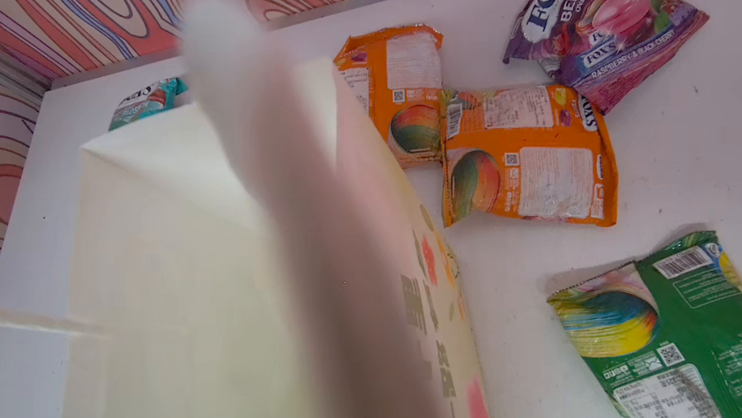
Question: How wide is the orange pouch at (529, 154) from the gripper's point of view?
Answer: 14.6 cm

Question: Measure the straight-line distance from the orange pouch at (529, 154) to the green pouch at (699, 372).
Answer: 19.3 cm

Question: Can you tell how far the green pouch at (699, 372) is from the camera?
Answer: 25.9 cm

